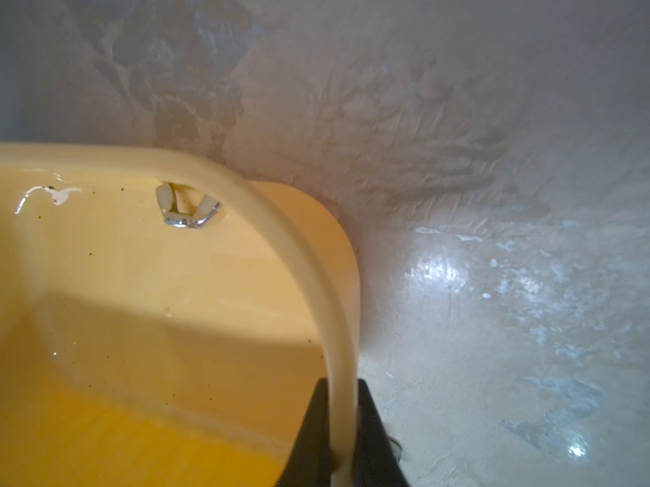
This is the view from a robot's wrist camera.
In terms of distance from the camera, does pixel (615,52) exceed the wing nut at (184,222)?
no
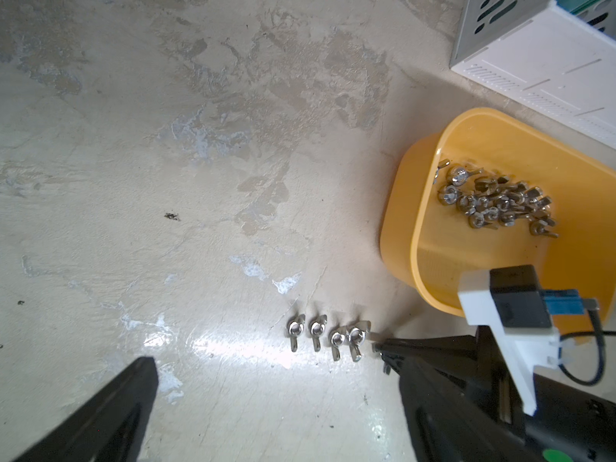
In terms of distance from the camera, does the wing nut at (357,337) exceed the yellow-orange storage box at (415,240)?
yes
